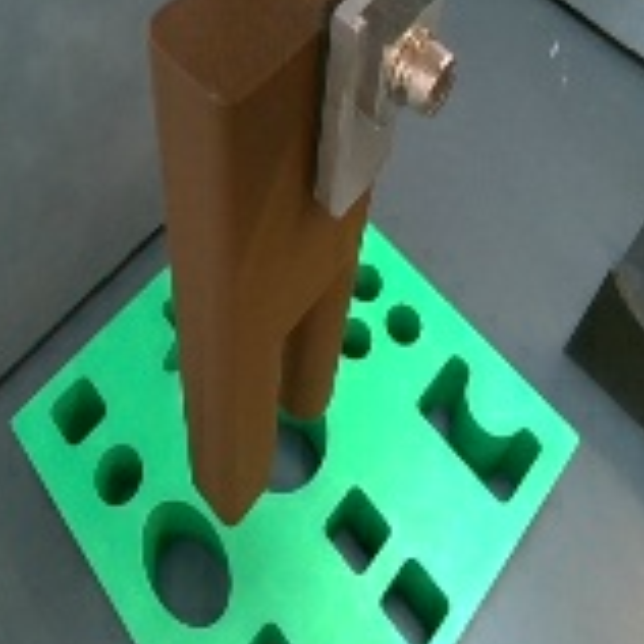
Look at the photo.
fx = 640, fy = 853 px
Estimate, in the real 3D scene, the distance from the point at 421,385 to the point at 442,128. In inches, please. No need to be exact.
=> About 8 in.
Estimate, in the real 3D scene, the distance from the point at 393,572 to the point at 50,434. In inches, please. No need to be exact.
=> About 8 in.
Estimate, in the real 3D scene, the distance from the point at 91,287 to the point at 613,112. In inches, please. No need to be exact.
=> About 17 in.
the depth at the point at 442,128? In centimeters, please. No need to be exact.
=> Depth: 53 cm.
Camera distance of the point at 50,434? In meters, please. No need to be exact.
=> It's about 0.36 m away.
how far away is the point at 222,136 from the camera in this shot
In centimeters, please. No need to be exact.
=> It's about 11 cm away.
